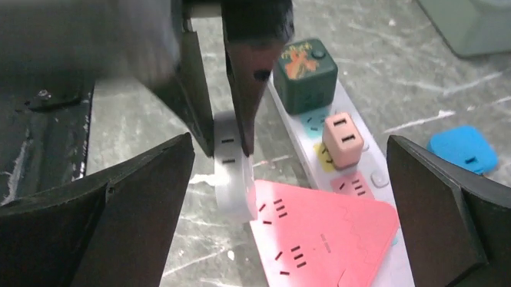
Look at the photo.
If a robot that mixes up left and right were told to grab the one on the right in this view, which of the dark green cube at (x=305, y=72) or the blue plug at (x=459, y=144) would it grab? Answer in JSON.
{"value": "the dark green cube"}
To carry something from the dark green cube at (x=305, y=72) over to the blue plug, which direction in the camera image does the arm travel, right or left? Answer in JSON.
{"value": "right"}
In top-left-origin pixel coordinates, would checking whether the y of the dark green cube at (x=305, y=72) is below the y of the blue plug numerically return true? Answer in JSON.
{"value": "yes"}
